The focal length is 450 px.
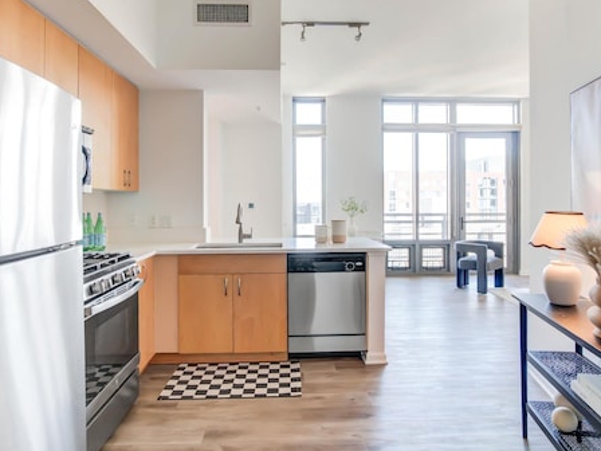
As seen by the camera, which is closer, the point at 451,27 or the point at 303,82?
the point at 451,27

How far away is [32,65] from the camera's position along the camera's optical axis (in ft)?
8.07

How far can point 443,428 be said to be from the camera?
2369mm

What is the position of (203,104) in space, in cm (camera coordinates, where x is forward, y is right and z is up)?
(412, -85, 107)

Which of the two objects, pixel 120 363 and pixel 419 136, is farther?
pixel 419 136

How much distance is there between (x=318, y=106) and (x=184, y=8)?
4.51 m

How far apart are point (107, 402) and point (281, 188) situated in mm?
3542

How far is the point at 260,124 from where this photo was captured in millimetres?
5801

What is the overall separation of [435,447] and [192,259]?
2.18m

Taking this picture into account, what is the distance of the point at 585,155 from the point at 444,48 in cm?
318

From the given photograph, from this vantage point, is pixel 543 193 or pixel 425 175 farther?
pixel 425 175

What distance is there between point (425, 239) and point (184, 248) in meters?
5.31

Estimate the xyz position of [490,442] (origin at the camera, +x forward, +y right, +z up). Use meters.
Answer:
(2.20, 0.96, -1.10)

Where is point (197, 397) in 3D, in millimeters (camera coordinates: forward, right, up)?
(2891, -642, -1091)

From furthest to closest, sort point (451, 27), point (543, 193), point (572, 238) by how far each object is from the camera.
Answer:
point (451, 27) → point (543, 193) → point (572, 238)

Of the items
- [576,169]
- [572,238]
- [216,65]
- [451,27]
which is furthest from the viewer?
[451,27]

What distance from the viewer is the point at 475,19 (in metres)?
4.14

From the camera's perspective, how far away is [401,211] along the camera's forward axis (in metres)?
7.84

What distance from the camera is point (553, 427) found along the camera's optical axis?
6.45 feet

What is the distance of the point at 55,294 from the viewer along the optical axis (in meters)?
1.57

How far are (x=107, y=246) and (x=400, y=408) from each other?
2.64 metres

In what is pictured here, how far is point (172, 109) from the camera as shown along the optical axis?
4.13 m

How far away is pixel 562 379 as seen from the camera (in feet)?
6.18
